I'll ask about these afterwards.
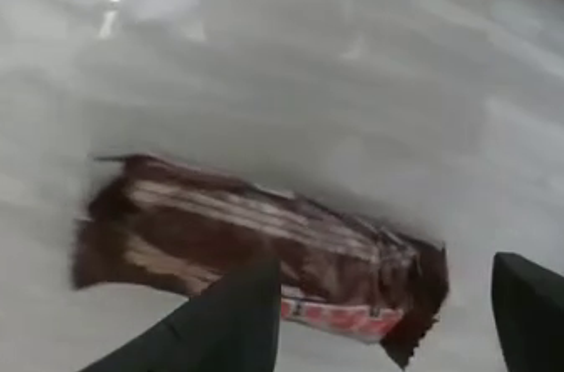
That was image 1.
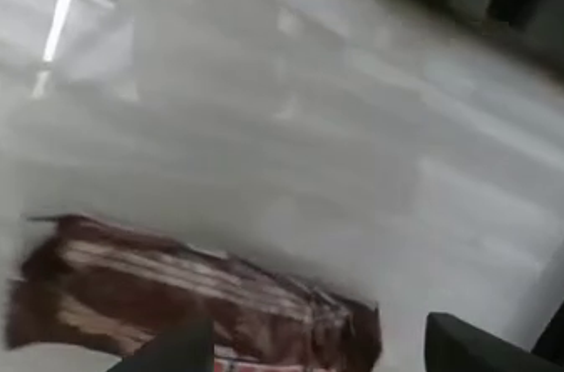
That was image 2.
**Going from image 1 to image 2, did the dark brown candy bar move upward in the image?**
no

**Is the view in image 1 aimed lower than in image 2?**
yes

